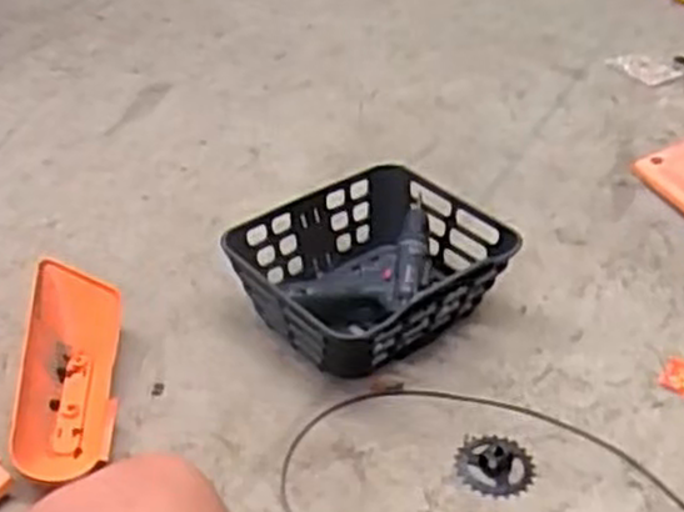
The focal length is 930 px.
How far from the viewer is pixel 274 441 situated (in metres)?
1.056

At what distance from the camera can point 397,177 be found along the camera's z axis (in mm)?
1346

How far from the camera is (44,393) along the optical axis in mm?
1101

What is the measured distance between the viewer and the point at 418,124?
1665mm

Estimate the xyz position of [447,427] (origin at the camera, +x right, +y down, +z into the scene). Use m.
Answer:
(0.122, 0.200, 1.088)

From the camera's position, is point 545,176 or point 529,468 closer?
point 529,468

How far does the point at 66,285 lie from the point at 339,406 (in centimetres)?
39.5

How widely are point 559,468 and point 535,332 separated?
0.736ft

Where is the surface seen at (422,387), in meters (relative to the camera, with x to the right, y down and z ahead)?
(0.097, 0.160, 1.133)

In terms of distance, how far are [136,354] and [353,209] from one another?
370mm

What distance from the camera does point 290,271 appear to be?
127.5 cm

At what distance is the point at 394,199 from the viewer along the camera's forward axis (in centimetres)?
135.1

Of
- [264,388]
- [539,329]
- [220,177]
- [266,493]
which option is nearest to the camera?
[266,493]

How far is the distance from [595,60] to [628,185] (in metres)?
0.464

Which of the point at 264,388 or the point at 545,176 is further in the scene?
the point at 545,176

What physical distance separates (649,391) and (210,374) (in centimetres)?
53.5

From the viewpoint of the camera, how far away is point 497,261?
3.806 feet

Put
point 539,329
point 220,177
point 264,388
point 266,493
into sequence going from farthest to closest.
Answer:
1. point 220,177
2. point 539,329
3. point 264,388
4. point 266,493

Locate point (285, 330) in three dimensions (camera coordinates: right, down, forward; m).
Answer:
(-0.072, 0.095, 1.189)

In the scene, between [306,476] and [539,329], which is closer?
[306,476]

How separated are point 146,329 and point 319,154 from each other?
49.2 cm

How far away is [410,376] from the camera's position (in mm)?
1148

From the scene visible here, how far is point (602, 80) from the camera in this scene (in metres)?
1.839
